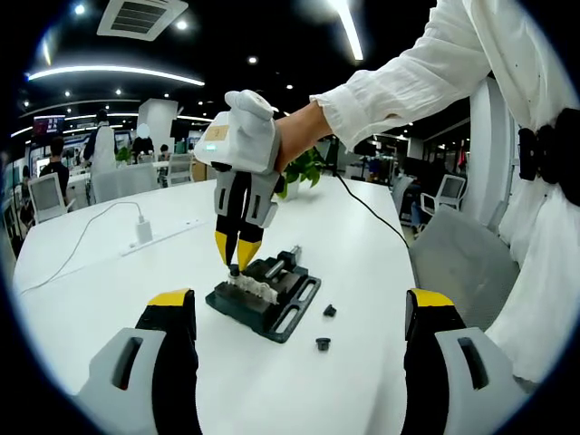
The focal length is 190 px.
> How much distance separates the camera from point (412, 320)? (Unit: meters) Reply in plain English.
Close to 0.070 m.
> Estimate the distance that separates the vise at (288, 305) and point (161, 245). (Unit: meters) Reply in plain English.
roughly 0.336 m
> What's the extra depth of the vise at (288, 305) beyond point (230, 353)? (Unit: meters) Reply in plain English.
The vise at (288, 305) sits 0.087 m further back.
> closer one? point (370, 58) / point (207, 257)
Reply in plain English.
Point (207, 257) is closest.
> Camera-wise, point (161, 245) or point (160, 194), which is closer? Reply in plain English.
Point (161, 245) is nearer.
